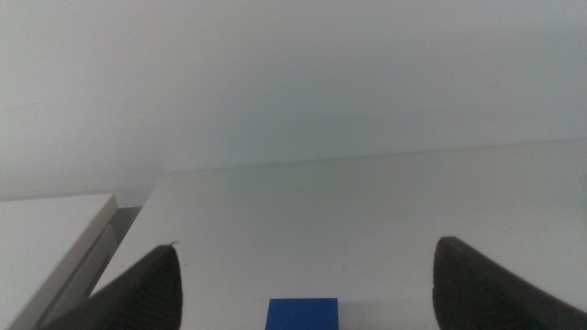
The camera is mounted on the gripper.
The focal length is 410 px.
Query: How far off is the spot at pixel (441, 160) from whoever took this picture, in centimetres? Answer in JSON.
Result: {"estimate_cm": 61.4}
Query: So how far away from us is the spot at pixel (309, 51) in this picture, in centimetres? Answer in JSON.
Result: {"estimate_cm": 57.2}
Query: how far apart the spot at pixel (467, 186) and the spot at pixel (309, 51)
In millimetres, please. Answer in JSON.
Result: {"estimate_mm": 275}
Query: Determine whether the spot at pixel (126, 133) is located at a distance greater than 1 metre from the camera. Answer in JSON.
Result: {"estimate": false}
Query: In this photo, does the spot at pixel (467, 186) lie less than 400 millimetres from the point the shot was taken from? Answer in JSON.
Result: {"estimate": false}
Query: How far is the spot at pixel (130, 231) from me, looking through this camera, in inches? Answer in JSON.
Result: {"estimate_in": 20.2}
